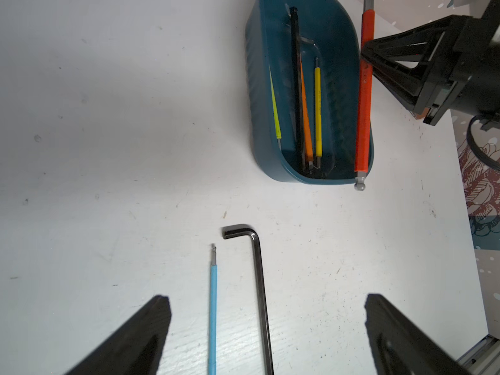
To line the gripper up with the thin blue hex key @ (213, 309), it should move 56 millimetres left and 118 millimetres down.
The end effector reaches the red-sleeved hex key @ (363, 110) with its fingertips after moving 102 millimetres right, 48 millimetres up and 175 millimetres forward.
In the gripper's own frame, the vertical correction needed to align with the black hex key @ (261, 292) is 127 millimetres down.
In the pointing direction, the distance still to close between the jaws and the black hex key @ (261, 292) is 102 millimetres.
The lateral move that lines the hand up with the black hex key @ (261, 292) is 8 millimetres left.
